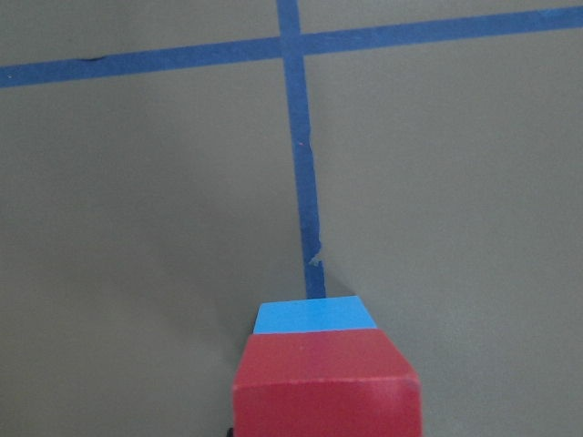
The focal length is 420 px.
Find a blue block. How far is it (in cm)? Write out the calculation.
Pixel: (280, 318)
Edges: (257, 318), (367, 312)
Size in pixels = √((367 − 257)² + (318 − 312)²) = 110 px
Real size ≈ 4.7 cm
Distance from the camera = focal length × real size / size in pixels = 420 × 4.7 / 110 = 17.9 cm
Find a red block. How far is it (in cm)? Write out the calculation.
Pixel: (332, 382)
Edges: (234, 382), (419, 382)
Size in pixels = 419 − 234 = 185 px
Real size ≈ 5.1 cm
Distance from the camera = focal length × real size / size in pixels = 420 × 5.1 / 185 = 11.6 cm
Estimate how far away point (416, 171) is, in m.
0.209
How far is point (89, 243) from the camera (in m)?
0.210
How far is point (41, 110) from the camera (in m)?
0.204
